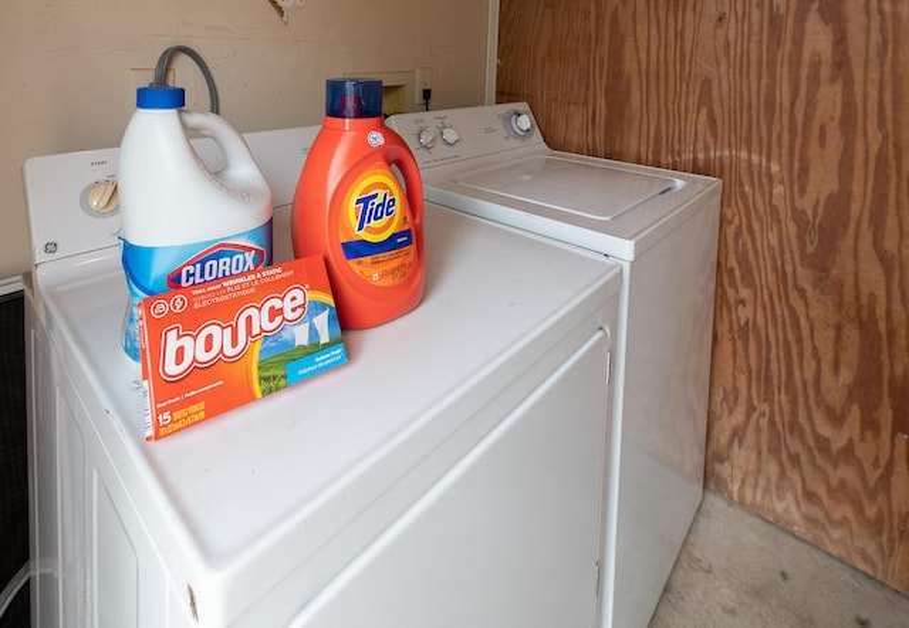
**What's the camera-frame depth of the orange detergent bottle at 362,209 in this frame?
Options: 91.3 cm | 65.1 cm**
91.3 cm

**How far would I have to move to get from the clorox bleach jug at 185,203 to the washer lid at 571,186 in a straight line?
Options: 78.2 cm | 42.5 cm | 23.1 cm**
78.2 cm

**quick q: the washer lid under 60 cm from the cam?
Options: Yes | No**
No

